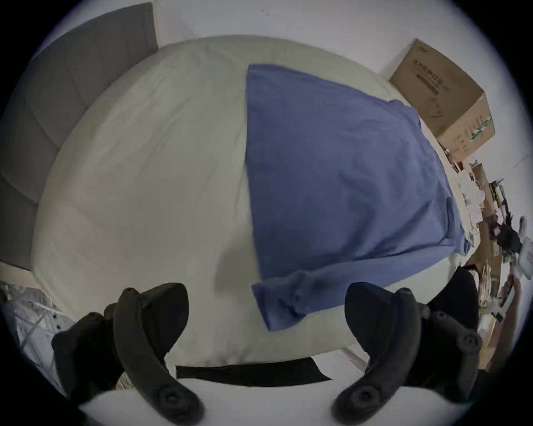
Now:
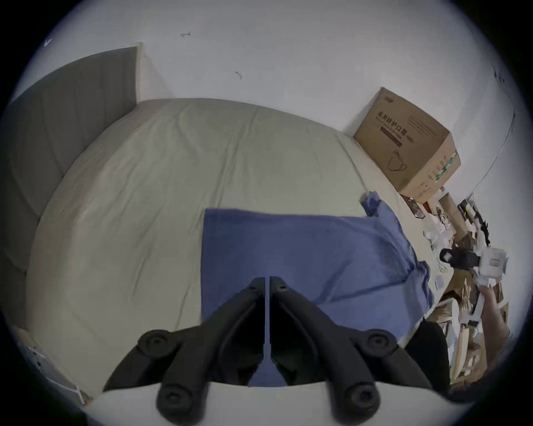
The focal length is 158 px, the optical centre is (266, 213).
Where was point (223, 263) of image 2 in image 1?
[269, 127]
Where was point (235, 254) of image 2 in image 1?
[283, 122]
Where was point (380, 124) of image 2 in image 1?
[416, 71]
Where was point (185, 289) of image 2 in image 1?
[222, 148]
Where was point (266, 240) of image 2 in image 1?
[314, 118]
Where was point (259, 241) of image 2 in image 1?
[308, 117]
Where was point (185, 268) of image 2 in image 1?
[224, 130]
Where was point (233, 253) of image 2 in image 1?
[281, 121]
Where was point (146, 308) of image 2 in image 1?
[168, 173]
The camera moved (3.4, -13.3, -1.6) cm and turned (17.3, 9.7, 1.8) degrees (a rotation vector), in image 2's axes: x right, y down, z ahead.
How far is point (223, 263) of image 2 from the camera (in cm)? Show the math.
Same point in image 1: (269, 127)
Lens distortion: too large to triangulate
Estimated depth ≈ 23.7 cm
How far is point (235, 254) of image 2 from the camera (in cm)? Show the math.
Same point in image 1: (283, 122)
Lens distortion: too large to triangulate
Estimated depth ≈ 25.2 cm
